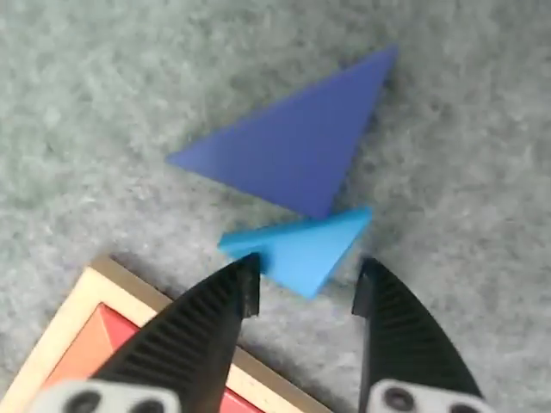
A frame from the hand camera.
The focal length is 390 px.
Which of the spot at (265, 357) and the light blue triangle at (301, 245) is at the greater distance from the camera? spot at (265, 357)
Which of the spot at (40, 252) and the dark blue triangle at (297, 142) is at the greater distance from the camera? spot at (40, 252)
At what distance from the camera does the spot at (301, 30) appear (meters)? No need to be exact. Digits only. 0.10
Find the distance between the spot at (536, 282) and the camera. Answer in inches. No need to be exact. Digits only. 5
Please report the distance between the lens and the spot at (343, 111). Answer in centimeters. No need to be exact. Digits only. 11
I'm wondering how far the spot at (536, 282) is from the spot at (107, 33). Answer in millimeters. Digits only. 145
